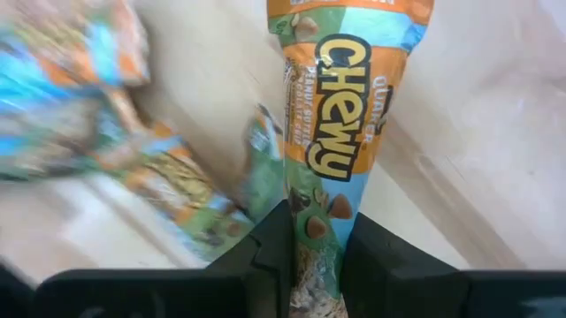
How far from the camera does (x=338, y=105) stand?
0.067 m

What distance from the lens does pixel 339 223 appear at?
3.07 inches

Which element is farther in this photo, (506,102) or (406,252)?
(506,102)

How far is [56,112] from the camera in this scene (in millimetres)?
136

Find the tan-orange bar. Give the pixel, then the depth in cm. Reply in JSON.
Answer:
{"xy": [332, 151], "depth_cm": 7.1}

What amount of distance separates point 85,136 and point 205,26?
3.08 inches

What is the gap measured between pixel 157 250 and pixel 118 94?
9.5cm

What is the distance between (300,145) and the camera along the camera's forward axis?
0.074m

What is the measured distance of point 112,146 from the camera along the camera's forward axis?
0.458 ft

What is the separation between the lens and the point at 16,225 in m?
0.183

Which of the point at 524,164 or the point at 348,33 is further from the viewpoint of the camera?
the point at 524,164

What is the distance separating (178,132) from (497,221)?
0.166m

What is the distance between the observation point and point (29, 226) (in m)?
0.182

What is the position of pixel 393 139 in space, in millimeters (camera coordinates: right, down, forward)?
(52, -10, 134)

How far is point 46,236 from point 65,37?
0.133m

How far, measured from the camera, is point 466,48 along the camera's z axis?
11.9 cm

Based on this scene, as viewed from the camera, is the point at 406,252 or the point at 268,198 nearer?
the point at 406,252

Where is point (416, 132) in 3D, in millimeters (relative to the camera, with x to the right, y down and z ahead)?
(61, -13, 132)
